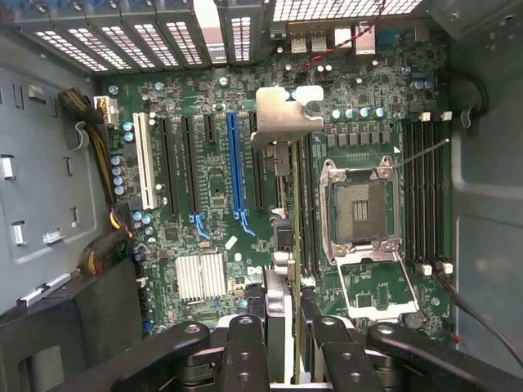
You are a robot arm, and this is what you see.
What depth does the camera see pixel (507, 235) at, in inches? 9.9 in.
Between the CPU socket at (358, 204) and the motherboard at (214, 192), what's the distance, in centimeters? 13.8 cm.
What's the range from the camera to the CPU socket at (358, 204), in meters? 0.308 m.
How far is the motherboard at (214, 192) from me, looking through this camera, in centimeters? 30.3 cm.
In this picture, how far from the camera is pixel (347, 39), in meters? 0.250 m.
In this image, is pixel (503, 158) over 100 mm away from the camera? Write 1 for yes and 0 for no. 1
